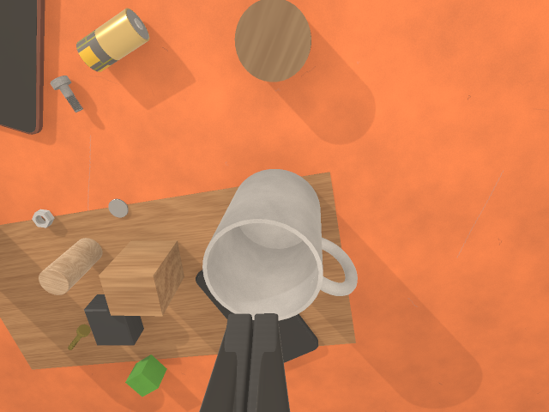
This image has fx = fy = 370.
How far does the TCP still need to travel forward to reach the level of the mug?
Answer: Still 19.7 centimeters.
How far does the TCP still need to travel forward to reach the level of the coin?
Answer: Still 22.4 centimeters.
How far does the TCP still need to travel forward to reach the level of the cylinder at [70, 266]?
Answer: Still 17.8 centimeters.
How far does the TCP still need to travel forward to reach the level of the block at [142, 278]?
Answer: Still 15.6 centimeters.
